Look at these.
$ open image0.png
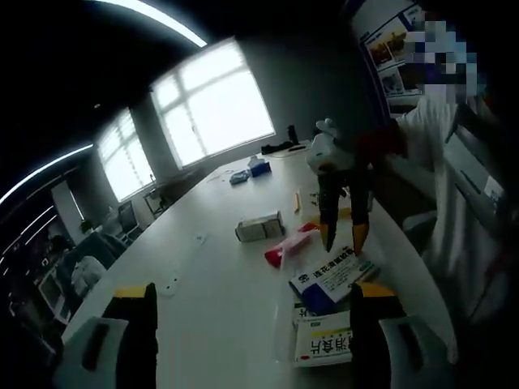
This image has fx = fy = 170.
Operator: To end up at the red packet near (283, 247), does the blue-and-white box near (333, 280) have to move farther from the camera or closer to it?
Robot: Farther.
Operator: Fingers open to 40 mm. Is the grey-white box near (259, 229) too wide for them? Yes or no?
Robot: Yes.
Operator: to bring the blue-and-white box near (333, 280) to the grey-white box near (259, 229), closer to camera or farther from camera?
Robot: Farther.
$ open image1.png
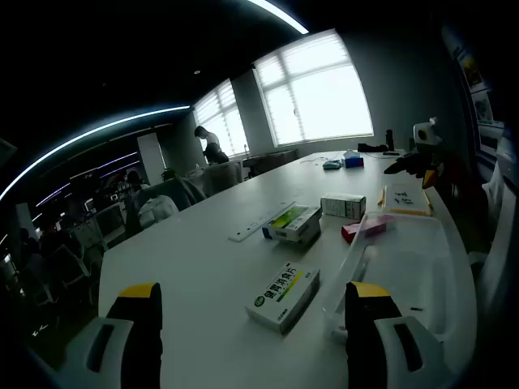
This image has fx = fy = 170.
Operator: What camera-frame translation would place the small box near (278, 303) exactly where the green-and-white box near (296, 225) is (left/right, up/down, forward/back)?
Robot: 52 mm right, then 96 mm up, then 138 mm forward.
